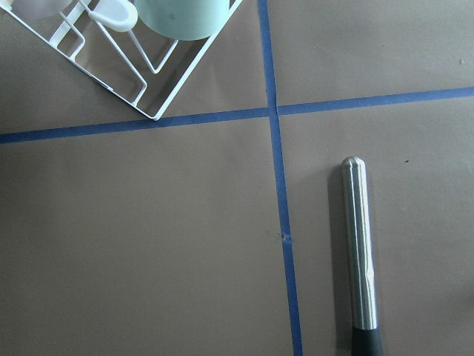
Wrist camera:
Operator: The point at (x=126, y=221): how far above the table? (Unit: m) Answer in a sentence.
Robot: Measured up from the table, the point at (x=126, y=221) is at 0.000m.
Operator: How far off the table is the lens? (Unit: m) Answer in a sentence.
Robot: The lens's height over the table is 0.359m.
